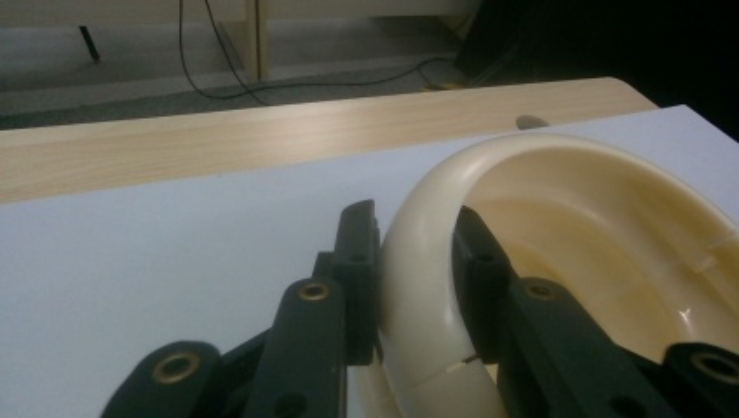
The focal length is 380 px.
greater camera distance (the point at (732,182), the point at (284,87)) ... the point at (284,87)
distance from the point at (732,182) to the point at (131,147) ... 603 mm
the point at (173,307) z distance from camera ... 213 mm
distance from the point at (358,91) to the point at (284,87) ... 298 mm
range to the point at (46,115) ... 1145 mm
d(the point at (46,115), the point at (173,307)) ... 1324 mm
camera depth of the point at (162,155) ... 309 mm
